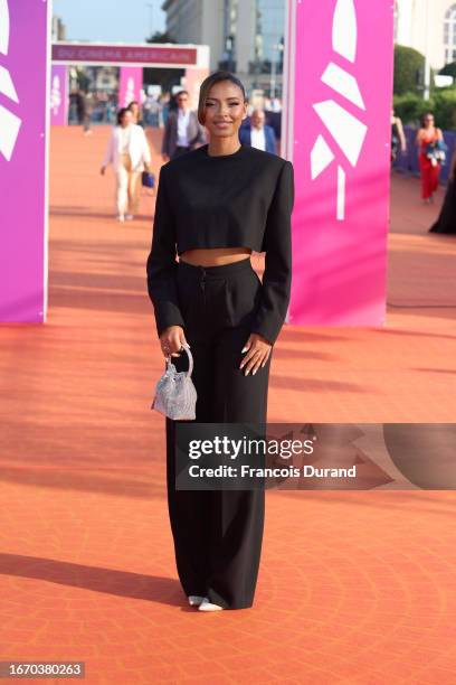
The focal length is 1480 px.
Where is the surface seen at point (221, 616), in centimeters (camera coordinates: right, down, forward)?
(-2, 100, 544)

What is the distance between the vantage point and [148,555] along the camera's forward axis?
6.21m

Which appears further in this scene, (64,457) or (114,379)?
(114,379)

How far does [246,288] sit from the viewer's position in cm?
529

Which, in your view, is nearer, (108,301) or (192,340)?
(192,340)

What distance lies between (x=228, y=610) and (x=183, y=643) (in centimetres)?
38

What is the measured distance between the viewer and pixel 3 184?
12086 millimetres

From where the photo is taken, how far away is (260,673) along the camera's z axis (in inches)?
193

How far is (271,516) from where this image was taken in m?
6.91

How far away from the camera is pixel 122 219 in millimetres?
22672

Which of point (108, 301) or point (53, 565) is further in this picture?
point (108, 301)

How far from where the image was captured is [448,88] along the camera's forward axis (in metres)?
41.1

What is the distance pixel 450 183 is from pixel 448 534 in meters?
15.4

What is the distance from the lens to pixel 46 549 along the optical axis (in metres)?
6.28

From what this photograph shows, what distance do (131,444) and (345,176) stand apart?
16.0 ft

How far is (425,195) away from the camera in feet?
93.6

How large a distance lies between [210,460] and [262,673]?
0.83m

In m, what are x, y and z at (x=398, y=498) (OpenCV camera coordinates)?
(0.85, 0.78, 7.36)

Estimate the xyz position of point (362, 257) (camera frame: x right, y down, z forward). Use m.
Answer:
(1.15, -0.72, 12.59)

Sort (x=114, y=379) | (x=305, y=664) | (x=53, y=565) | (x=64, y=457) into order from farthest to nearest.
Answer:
(x=114, y=379), (x=64, y=457), (x=53, y=565), (x=305, y=664)

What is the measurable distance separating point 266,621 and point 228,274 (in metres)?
1.27

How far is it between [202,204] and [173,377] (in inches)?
24.4

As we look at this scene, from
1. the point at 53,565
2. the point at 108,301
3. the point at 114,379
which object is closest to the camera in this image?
the point at 53,565
